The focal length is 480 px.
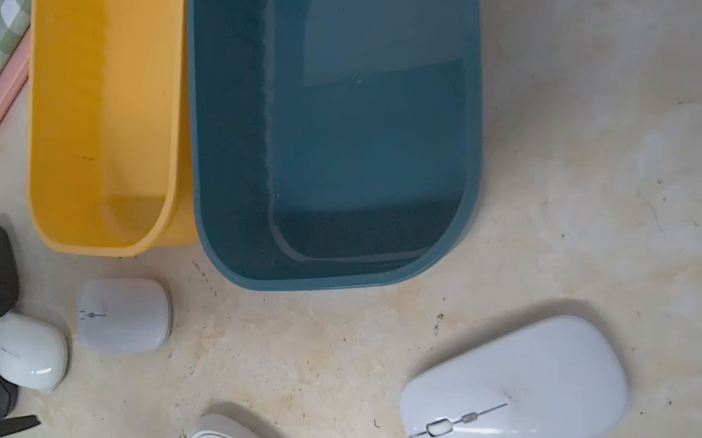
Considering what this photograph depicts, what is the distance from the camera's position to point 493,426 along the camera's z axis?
23.9 cm

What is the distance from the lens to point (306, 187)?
1.034 ft

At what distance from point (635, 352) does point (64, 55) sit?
420mm

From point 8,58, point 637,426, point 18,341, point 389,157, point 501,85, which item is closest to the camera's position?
point 637,426

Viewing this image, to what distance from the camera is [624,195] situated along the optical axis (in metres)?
0.245

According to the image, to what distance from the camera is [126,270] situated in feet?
1.286

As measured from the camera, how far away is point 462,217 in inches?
8.35

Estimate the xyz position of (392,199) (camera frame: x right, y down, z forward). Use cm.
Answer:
(2.3, -0.9, 29.1)

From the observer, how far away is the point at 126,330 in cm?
36.6

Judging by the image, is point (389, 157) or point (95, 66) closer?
point (389, 157)

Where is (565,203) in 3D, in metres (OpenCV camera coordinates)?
(0.106, -0.005, 0.256)

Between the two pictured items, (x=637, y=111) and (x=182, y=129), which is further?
(x=182, y=129)

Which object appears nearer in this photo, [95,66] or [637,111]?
[637,111]

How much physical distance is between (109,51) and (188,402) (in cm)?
27.3

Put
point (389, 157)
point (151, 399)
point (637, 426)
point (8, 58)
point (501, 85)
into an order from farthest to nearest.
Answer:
point (8, 58)
point (151, 399)
point (389, 157)
point (501, 85)
point (637, 426)

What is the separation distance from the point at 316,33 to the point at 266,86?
45 millimetres

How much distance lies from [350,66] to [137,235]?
206 mm

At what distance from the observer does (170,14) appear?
0.378 meters

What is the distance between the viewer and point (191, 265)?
1.181 ft

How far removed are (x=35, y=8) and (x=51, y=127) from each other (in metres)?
0.080

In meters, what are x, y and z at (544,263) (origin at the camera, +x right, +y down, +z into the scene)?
(0.098, 0.023, 0.258)

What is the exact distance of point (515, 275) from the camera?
0.263 m

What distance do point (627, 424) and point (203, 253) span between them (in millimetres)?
281
